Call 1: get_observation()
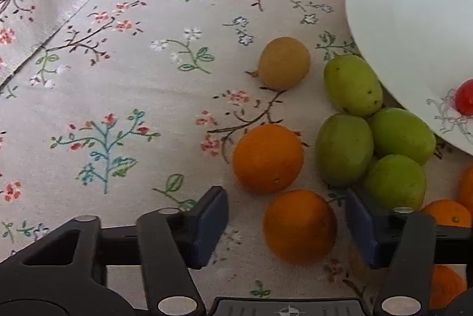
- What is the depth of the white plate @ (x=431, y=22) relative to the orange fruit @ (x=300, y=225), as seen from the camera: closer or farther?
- Farther
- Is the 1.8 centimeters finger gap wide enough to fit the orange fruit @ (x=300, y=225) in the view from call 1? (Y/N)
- N
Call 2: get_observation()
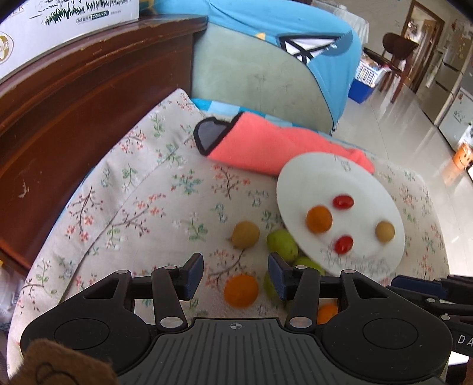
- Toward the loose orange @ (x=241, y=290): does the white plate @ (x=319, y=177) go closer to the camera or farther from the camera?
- Closer
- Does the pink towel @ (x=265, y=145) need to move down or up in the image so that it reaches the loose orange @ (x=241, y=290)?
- Down
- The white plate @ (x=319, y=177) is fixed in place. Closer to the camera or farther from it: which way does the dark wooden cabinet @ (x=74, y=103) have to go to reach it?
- Farther
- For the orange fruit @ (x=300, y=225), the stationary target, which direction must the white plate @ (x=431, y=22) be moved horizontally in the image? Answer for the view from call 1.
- Left
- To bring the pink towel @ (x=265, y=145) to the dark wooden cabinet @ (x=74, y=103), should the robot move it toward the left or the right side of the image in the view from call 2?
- Left
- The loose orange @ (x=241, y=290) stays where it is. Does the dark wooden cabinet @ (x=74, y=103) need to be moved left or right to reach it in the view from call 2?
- Right
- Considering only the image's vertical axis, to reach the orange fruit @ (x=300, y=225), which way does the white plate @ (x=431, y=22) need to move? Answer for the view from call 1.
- Down
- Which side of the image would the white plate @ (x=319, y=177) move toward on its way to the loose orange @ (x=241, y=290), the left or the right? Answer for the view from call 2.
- Left
